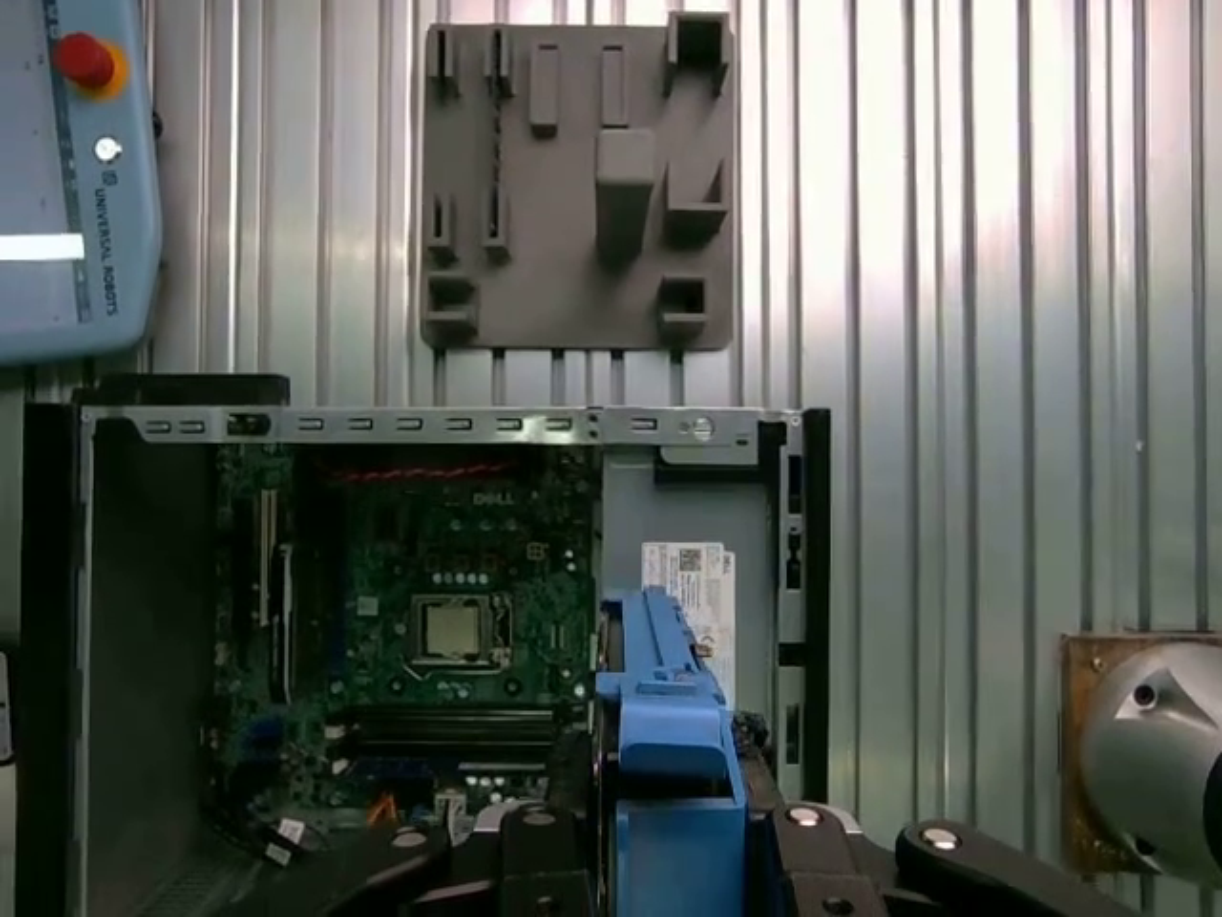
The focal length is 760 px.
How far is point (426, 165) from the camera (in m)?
0.497
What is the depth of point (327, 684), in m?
0.485
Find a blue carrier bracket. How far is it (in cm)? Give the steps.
Location: (680, 807)
Endpoints: (619, 759), (733, 748)
Span in the image = sqrt((733 - 619)^2 + (759 - 748)^2) = 115 px
Real span: about 2.0 cm
Distance from the camera = focal length * real span / span in the image = 760 * 2.0 / 115 = 13.2 cm
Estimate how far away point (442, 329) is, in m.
0.482
